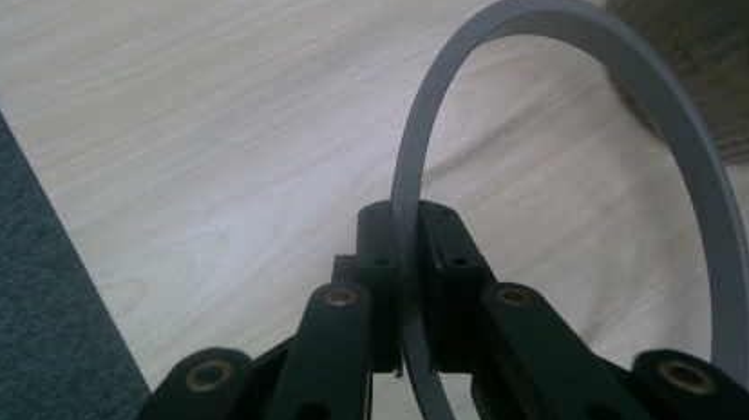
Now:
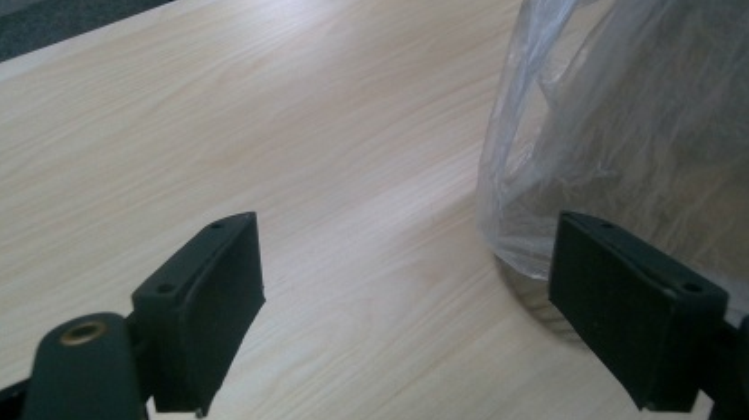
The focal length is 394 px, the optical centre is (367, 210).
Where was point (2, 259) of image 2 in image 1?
[16, 19]
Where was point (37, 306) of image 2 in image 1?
[72, 78]
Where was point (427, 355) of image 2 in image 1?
[528, 155]
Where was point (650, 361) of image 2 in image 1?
on the gripper
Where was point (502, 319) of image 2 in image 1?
[606, 124]
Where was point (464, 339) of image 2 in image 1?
[566, 141]
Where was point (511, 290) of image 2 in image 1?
[617, 95]
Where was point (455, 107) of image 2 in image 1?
out of view
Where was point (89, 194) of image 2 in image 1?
out of view
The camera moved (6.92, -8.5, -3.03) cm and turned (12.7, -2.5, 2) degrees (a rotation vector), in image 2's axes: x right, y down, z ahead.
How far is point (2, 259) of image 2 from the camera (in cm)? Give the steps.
In image 1: (16, 19)
Lens distortion: small
With the camera's turn undone = (16, 19) rotated by (-12.7, 2.5, -2) degrees = (65, 133)
Parallax in y = 133 - 259 = -126 px
Pixels from centre = 133 - 210 = -77 px
Depth = (focal length * move down - pixels from centre * move ahead) / parallax = (394 * (-8.5) - (-77) * (-3.03)) / (-126) = (-3349 - 233.31) / (-126) = -3582.31 / (-126) = 28.4 cm
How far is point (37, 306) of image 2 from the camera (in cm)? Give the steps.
In image 1: (72, 78)
Lens distortion: small
With the camera's turn undone = (72, 78) rotated by (-12.7, 2.5, -2) degrees = (107, 181)
Parallax in y = 181 - 306 = -125 px
Pixels from centre = 181 - 210 = -29 px
Depth = (focal length * move down - pixels from centre * move ahead) / parallax = (394 * (-8.5) - (-29) * (-3.03)) / (-125) = (-3349 - 87.87) / (-125) = -3436.87 / (-125) = 27.5 cm
